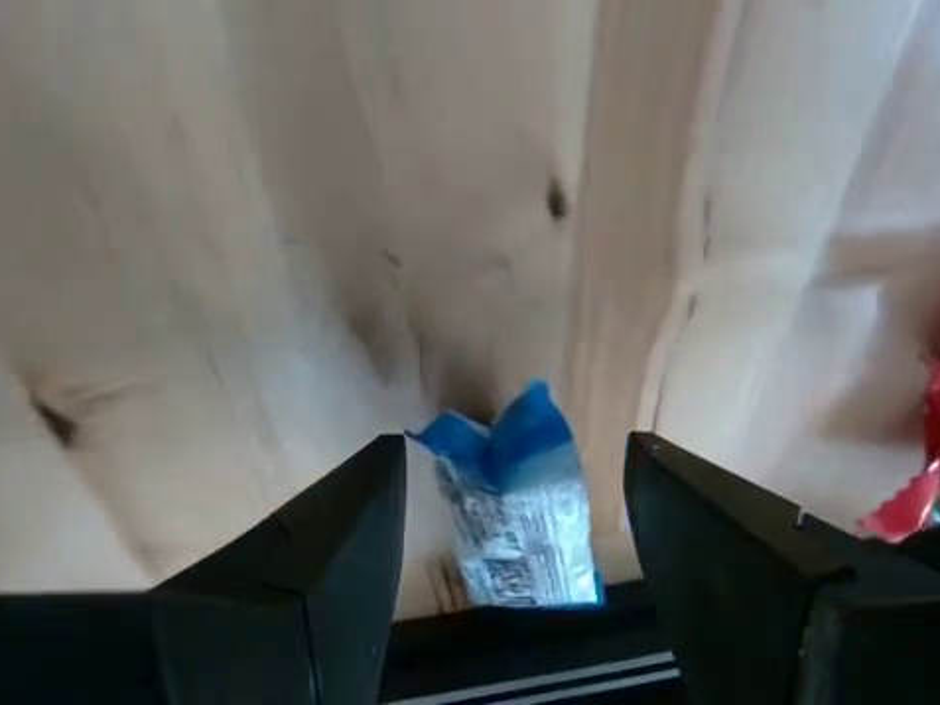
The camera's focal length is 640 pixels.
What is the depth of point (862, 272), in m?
0.115
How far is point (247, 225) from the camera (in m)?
0.088
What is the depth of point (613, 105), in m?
0.086
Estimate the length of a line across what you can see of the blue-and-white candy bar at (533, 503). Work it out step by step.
Physical size ≈ 2.7 cm
Edges: (456, 530), (584, 487)
Size in the image = √((584 - 456)² + (530 - 487)²) = 135 px
